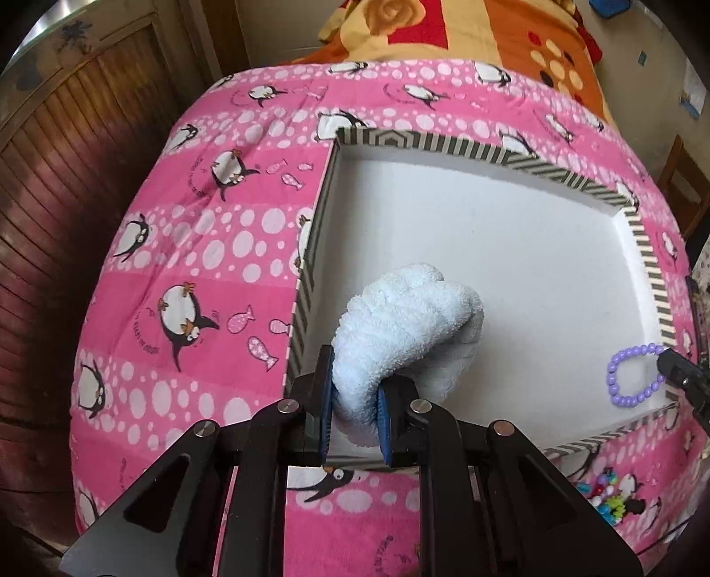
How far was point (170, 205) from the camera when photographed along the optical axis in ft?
0.657

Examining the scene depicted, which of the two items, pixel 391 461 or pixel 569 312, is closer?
pixel 391 461

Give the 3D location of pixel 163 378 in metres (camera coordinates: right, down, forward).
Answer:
(-0.129, 0.060, 0.148)

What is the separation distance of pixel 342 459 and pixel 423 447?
0.067 metres

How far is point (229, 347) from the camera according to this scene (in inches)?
6.29

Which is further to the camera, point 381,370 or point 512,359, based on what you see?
point 512,359

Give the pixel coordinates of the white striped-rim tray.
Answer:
(650, 262)

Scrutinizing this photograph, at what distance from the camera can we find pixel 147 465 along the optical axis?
0.121 metres

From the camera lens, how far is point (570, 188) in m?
0.194

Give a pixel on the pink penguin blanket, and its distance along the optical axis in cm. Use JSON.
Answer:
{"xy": [200, 266], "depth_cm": 18.1}

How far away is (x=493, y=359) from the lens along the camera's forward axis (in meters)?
0.151

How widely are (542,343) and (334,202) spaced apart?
18.1cm

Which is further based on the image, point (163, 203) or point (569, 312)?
point (163, 203)

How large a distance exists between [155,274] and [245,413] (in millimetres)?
129

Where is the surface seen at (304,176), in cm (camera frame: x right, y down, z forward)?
(-3.9, -9.6, 21.6)

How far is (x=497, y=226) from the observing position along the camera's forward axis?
0.190 meters

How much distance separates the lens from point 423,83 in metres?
0.256

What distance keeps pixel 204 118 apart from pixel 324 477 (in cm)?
37.0

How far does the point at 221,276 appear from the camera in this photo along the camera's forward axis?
17.9 centimetres

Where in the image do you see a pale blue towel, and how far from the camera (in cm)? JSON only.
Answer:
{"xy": [408, 324], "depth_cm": 9.1}

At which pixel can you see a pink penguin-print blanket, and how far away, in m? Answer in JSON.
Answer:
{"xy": [213, 249], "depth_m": 0.187}
